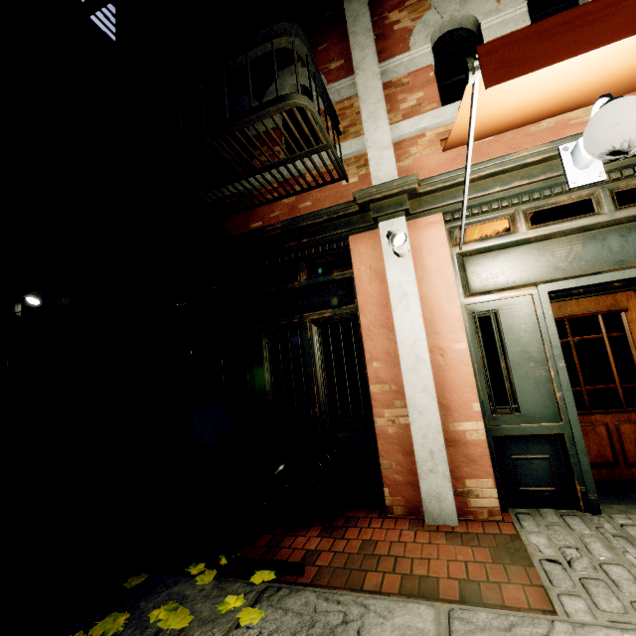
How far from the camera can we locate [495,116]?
2613 millimetres

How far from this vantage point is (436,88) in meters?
3.67

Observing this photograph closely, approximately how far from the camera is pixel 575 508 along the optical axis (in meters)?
2.91

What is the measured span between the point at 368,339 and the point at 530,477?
204 cm

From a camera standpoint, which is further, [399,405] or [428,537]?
[399,405]

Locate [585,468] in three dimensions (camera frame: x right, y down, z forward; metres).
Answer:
(2.41, 1.36, 2.87)

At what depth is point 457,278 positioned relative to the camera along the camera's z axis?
3.46 metres

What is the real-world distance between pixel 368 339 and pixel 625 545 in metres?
2.55

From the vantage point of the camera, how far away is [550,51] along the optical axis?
4.85 feet

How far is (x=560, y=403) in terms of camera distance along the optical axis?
3.01 metres

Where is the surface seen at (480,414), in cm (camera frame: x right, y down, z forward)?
(159, 95, 312)

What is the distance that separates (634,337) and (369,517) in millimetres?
3740

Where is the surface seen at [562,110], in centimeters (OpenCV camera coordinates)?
(234, -198, 303)

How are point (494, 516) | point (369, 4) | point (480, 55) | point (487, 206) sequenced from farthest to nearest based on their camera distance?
1. point (369, 4)
2. point (487, 206)
3. point (494, 516)
4. point (480, 55)

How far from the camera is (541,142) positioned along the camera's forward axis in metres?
3.23

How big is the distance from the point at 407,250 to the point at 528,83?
1.57m

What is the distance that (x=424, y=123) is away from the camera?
11.8 ft

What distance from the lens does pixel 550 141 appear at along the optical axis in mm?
3014

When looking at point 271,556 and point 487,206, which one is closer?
point 271,556

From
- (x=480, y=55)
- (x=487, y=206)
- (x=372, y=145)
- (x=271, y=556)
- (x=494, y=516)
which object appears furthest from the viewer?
(x=372, y=145)

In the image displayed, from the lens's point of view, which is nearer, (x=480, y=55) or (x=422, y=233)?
(x=480, y=55)

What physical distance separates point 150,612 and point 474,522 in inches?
107

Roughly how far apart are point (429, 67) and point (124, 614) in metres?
5.86
